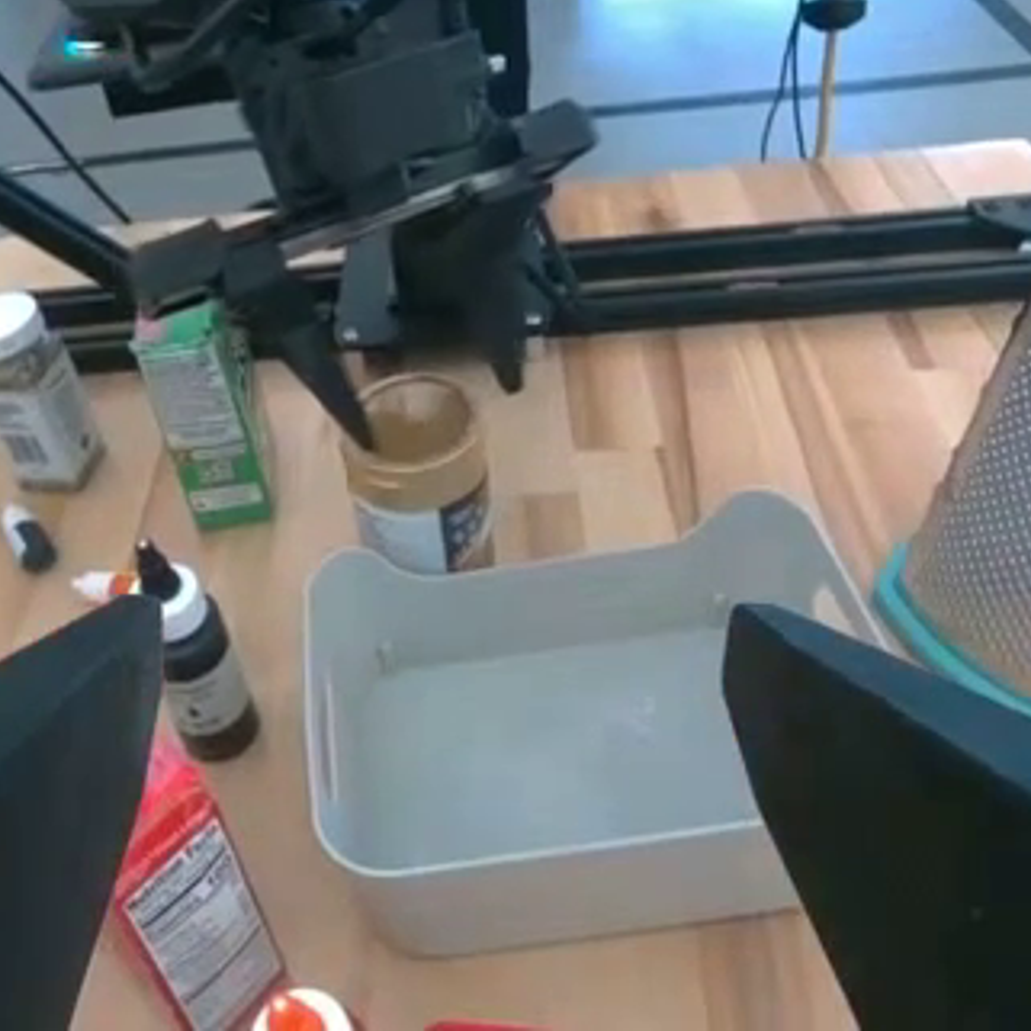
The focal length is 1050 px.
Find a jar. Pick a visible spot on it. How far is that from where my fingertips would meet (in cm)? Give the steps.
Where the fingertips would meet: pixel (465, 636), depth ≈ 10.9 cm
Jar: pixel (422, 476), depth ≈ 40.6 cm
Ahead = object depth - fingertip depth = 40.6 - 10.9 = 29.7 cm
Right of the fingertips ≈ 1.2 cm
Down from the fingertips ≈ -1.2 cm
Distance = sqrt(ahead^2 + right^2 + down^2) = sqrt(29.7^2 + 1.2^2 + (-1.2)^2) = 29.7 cm
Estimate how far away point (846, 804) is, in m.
0.084
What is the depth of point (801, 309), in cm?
60.3
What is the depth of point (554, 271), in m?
0.635
